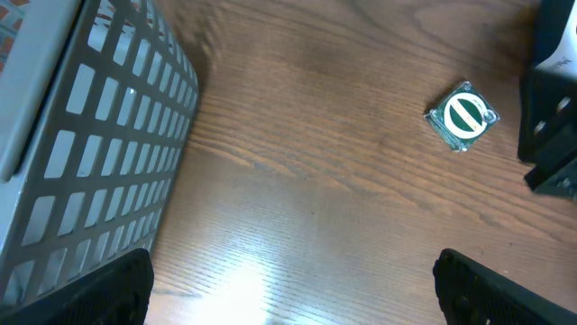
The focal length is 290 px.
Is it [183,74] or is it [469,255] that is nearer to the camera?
[183,74]

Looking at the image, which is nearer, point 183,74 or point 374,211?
point 183,74

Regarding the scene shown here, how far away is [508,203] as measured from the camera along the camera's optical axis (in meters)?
0.374

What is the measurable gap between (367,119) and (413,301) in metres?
0.242

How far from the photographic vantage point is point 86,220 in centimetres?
19.5

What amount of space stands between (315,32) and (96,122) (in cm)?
30.0

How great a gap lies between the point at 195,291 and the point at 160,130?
8.66 inches

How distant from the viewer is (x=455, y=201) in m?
0.376

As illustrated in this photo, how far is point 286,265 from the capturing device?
1.237 feet

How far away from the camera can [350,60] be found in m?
0.387

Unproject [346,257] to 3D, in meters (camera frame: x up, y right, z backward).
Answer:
(-0.121, 0.071, -0.376)

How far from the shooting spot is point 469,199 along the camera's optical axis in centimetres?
37.6

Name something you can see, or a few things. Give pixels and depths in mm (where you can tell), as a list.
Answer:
- packet (462, 115): 338 mm
- grey mesh basket (81, 135)

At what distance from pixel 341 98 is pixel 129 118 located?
0.841 ft

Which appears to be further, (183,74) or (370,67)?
(370,67)

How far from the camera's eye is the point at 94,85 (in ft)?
0.537

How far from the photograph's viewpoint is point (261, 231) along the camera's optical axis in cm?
37.9

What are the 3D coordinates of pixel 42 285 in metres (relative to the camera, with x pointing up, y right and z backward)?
(-0.072, -0.145, -0.169)
